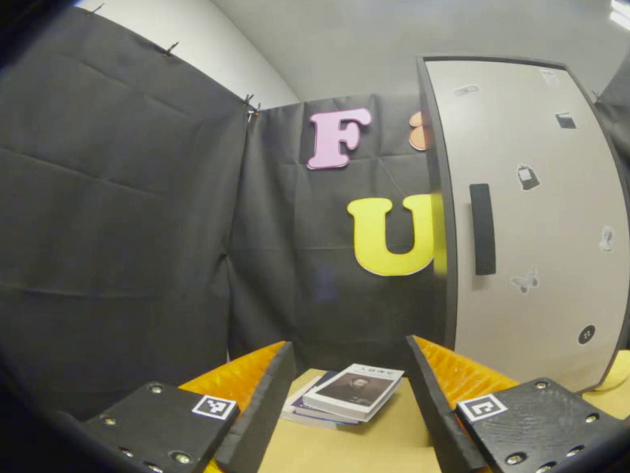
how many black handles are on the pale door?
just one
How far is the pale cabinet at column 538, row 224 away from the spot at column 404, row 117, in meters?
Looks like 0.979 metres.
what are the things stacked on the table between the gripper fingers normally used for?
They're books, so they're normally used for reading.
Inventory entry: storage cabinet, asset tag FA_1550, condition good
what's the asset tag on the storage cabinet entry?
The asset tag is FA_1550.
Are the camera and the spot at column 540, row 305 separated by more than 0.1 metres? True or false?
true
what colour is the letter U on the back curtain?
yellow
